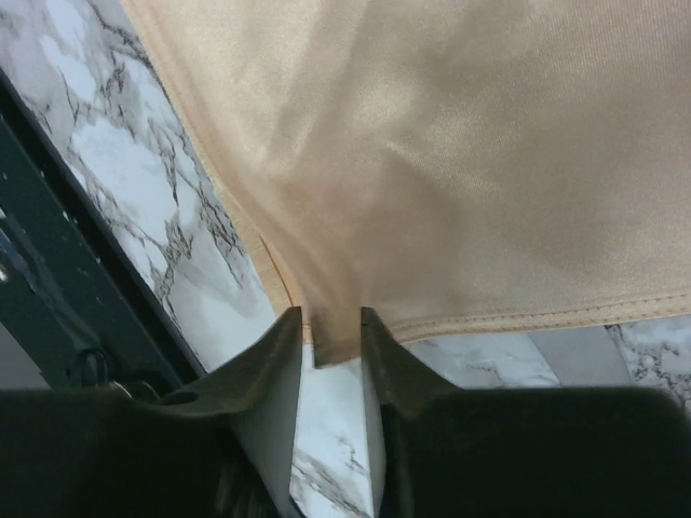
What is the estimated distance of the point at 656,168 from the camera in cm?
11.1

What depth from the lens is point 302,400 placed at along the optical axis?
210mm

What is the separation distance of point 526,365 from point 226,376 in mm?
113

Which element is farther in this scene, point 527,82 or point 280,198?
point 280,198

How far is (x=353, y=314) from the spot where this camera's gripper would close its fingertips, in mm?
15

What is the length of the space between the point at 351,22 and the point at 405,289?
87 millimetres

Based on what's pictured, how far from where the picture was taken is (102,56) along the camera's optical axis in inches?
6.09

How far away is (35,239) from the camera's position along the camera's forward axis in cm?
22.4

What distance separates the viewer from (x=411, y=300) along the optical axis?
0.154 meters

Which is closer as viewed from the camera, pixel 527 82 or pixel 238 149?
pixel 527 82

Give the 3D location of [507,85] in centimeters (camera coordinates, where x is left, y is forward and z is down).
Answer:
(-4.3, 11.4, -4.8)

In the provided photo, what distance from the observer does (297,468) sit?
24.1 centimetres

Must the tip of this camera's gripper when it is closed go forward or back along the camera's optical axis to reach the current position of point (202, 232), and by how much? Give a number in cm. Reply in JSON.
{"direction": "forward", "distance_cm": 3.0}

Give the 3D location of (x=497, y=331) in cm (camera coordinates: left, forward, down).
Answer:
(-5.3, 15.1, 2.5)

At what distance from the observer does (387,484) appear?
0.062 metres

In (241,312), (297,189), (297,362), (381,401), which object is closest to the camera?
(381,401)

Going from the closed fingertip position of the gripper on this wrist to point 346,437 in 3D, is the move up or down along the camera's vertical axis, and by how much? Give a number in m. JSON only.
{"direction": "down", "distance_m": 0.069}

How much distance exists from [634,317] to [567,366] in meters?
0.028

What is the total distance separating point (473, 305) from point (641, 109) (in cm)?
7.5

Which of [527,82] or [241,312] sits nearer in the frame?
[527,82]

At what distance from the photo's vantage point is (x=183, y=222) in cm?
18.0

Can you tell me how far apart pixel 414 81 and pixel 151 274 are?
0.152 metres

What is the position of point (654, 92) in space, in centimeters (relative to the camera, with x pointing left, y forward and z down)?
(-7.6, 10.4, -4.2)

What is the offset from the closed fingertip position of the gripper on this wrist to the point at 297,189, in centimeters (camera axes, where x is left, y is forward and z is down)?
(1.2, 0.0, -4.5)

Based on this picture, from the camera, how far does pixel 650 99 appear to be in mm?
105

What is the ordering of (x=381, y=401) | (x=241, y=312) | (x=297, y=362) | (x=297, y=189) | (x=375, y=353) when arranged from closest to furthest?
1. (x=381, y=401)
2. (x=375, y=353)
3. (x=297, y=362)
4. (x=297, y=189)
5. (x=241, y=312)

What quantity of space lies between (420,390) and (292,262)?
94 mm
